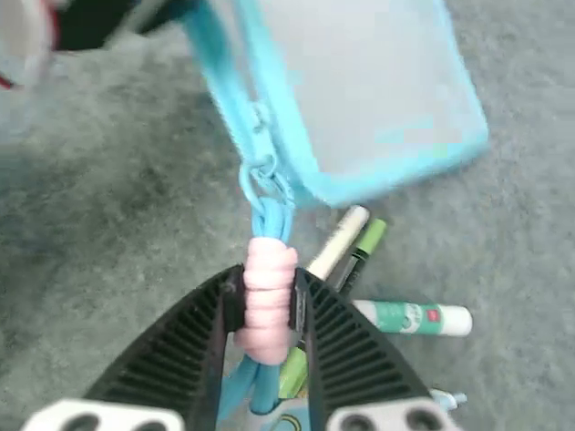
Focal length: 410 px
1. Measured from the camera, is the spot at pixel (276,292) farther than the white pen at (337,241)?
No
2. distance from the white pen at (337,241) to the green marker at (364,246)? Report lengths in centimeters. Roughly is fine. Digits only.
2
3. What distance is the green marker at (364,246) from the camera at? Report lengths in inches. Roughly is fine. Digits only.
11
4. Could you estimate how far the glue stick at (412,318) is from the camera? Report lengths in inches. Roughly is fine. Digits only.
10
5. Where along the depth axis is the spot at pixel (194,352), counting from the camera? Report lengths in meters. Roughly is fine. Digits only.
0.09
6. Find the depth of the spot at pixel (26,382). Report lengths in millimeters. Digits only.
226
